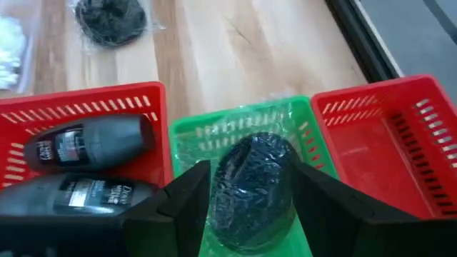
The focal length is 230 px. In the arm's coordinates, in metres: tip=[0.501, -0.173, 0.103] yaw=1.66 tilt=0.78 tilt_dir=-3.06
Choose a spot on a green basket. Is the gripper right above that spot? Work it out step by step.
Green basket: pixel (205, 134)
Where the gripper would land: (242, 192)
Error right in the picture ≈ -0.028 m
Error up in the picture ≈ 0.041 m
Picture right, in the arm's axes = (cos(yaw), sin(yaw)) = (cos(1.66), sin(1.66)) = (-0.089, 0.996)
Picture up, in the arm's axes = (-sin(yaw), cos(yaw)) = (-0.996, -0.089)
Move = error right × picture right + error up × picture up = -0.028 × (-0.089, 0.996) + 0.041 × (-0.996, -0.089) = (-0.038, -0.032) m
Goal = tip + move = (0.501, -0.173) + (-0.038, -0.032) = (0.463, -0.205) m
Distance to move = √((-0.038)² + (-0.032)²) = 0.050 m
Lined up (within 0.02 m)? 0.050 ≥ 0.02, so no
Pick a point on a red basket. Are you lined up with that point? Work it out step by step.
Red basket: pixel (388, 120)
Where the gripper would land: (242, 192)
Error right in the picture ≈ 0.150 m
Error up in the picture ≈ 0.076 m
Picture right, in the arm's axes = (cos(yaw), sin(yaw)) = (cos(1.66), sin(1.66)) = (-0.089, 0.996)
Picture up, in the arm's axes = (-sin(yaw), cos(yaw)) = (-0.996, -0.089)
Move = error right × picture right + error up × picture up = 0.150 × (-0.089, 0.996) + 0.076 × (-0.996, -0.089) = (-0.089, 0.143) m
Goal = tip + move = (0.501, -0.173) + (-0.089, 0.143) = (0.412, -0.030) m
Distance to move = √((-0.089)² + 0.143²) = 0.168 m
Lined up (within 0.02 m)? 0.168 ≥ 0.02, so no
